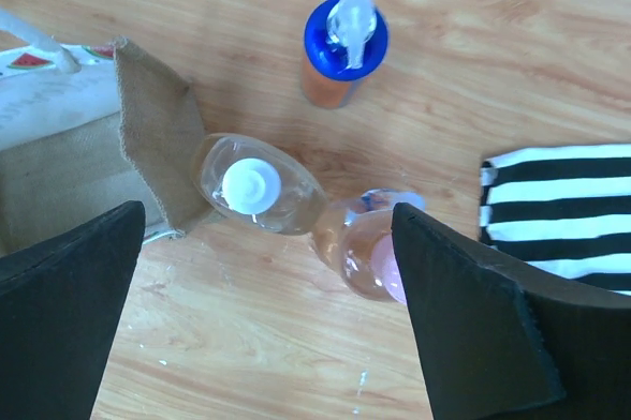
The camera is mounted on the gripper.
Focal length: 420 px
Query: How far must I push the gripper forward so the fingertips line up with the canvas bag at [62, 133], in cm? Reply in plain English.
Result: Looking down the gripper's axis, the fingertips are behind the canvas bag at [62, 133] by 20.2 cm.
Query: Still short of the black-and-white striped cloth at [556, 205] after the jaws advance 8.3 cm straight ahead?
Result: Yes
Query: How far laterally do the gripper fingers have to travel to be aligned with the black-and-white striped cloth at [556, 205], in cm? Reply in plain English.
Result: The off-center distance of the black-and-white striped cloth at [556, 205] from the gripper centerline is 25.9 cm right.
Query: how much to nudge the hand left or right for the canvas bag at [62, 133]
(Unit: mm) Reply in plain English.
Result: Measured left/right from the fingertips, the canvas bag at [62, 133] sits 211 mm left.
